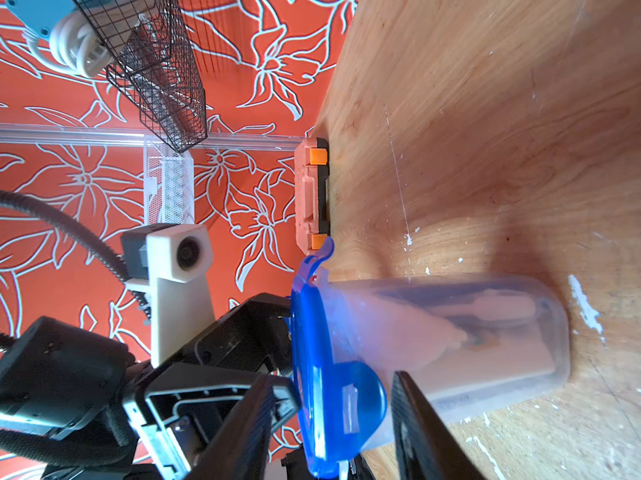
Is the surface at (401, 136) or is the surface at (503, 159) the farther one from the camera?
The more distant is the surface at (401, 136).
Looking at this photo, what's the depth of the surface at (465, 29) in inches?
The depth is 8.0 inches.
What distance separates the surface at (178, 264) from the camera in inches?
Close to 6.7 inches.
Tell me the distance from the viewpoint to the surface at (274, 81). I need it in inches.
Approximately 24.9 inches.
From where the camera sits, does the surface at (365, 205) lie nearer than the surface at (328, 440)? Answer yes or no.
no
